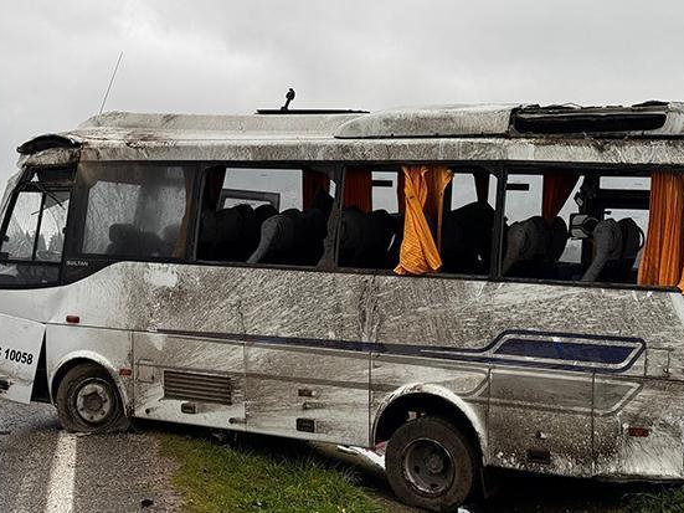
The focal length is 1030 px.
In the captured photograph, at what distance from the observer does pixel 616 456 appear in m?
7.44

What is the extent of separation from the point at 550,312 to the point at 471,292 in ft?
2.14

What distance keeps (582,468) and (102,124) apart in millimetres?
6080

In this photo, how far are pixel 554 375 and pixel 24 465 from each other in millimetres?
4409

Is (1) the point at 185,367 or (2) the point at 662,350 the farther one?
(1) the point at 185,367

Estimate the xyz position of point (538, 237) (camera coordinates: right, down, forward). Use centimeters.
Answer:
(152, -14, 806)

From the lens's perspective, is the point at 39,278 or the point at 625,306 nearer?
the point at 625,306

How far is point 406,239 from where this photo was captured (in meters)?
8.34

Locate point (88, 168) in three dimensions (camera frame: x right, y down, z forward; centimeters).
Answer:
(-250, -87, 1010)

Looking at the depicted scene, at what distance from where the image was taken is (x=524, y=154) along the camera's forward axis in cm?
789

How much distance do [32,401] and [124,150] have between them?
274 centimetres

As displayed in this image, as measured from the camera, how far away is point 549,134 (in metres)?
7.84

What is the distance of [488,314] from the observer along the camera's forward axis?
7.91 m

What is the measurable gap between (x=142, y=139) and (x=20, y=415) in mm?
3645

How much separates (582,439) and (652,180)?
194cm

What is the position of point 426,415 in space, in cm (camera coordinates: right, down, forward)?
(68, 128, 833)

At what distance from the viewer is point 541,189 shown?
26.4 feet

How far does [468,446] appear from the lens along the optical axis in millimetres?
8083

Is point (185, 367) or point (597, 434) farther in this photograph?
point (185, 367)

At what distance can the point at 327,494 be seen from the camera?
795 centimetres

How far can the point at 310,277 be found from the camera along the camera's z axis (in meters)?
8.70

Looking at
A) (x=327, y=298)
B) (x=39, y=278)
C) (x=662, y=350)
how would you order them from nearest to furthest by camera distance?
(x=662, y=350) < (x=327, y=298) < (x=39, y=278)

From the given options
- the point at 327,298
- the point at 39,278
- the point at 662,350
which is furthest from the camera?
the point at 39,278
